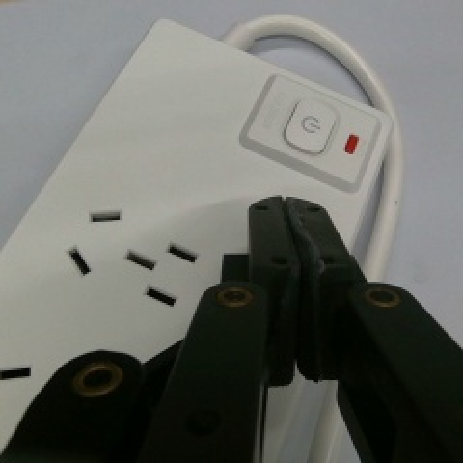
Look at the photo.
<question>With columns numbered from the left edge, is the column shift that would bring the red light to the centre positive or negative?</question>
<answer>Negative</answer>
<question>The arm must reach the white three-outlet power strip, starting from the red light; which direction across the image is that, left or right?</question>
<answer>Left</answer>
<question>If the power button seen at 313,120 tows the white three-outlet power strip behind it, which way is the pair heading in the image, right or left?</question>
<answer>Right</answer>
